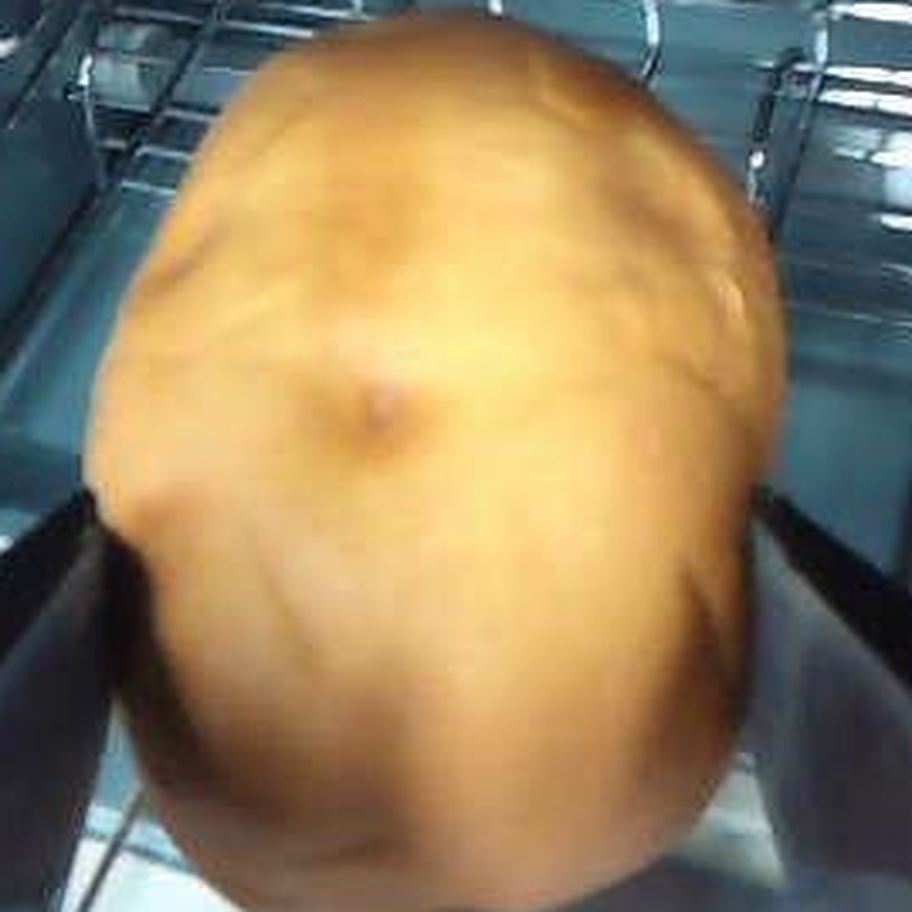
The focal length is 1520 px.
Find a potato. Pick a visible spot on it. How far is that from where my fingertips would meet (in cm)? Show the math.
Where the fingertips would meet: pixel (446, 527), depth: about 13.4 cm
Potato: pixel (439, 462), depth: about 10.7 cm
Forward = object depth - fingertip depth = 10.7 - 13.4 = -2.7 cm
Right of the fingertips: about 0.0 cm
Down from the fingertips: about -1.0 cm
Distance = sqrt(forward^2 + right^2 + down^2) = sqrt((-2.7)^2 + 0.0^2 + (-1.0)^2) = 2.9 cm
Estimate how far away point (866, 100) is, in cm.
25.6
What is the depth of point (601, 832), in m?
0.109
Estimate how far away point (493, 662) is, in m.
0.105
